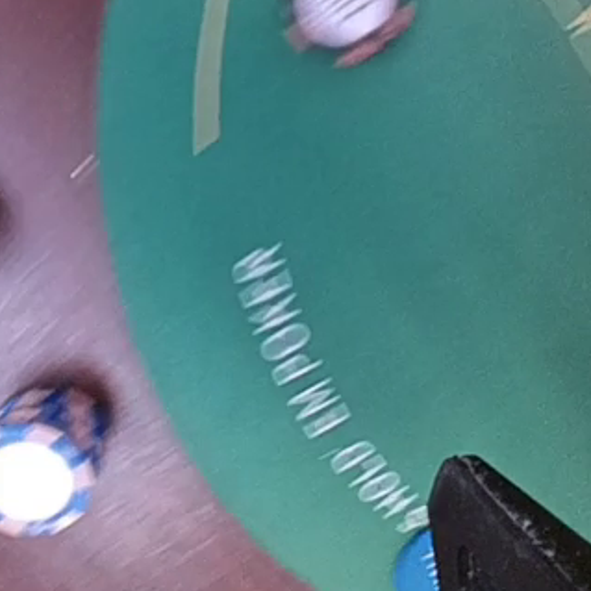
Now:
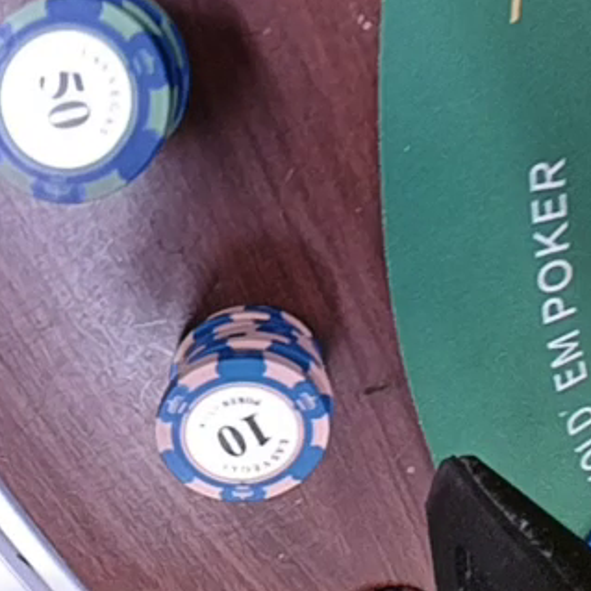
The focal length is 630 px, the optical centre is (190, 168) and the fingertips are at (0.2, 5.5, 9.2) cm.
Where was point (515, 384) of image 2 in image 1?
[270, 436]
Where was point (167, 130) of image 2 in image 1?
out of view
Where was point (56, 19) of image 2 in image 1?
out of view
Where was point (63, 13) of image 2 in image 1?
out of view
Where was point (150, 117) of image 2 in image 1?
out of view
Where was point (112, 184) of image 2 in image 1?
out of view
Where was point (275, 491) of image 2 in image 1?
[61, 526]
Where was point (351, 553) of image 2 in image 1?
[180, 581]
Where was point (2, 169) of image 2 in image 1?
out of view
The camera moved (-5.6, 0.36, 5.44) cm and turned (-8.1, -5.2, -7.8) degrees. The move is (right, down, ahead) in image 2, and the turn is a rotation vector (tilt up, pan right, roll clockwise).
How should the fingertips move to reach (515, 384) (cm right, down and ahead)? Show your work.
Same point in image 1: (270, 436)
Lens distortion: too large to triangulate
Estimated depth ≈ 15.9 cm
Right of the camera ≈ 9.5 cm
Down from the camera ≈ 6.3 cm
From the fingertips = (right, down, depth) − fingertips = (9.5, 6.3, 15.9) − (0.2, 5.5, 9.2) = (9.3, 0.8, 6.7) cm
Would the fingertips close on that exact spot? no
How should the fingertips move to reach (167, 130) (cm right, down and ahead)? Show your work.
Same point in image 1: out of view, so can't triangulate
Estimated depth ≈ 11.8 cm
Right of the camera = (x − centre x) × depth / focal length = (167 − 190) × 11.8 / 630 = -0.4 cm
Down from the camera = (y − centre y) × depth / focal length = (130 − 168) × 11.8 / 630 = -0.7 cm
From the fingertips = (right, down, depth) − fingertips = (-0.4, -0.7, 11.8) − (0.2, 5.5, 9.2) = (-0.6, -6.2, 2.6) cm
Would the fingertips close on that exact spot? no
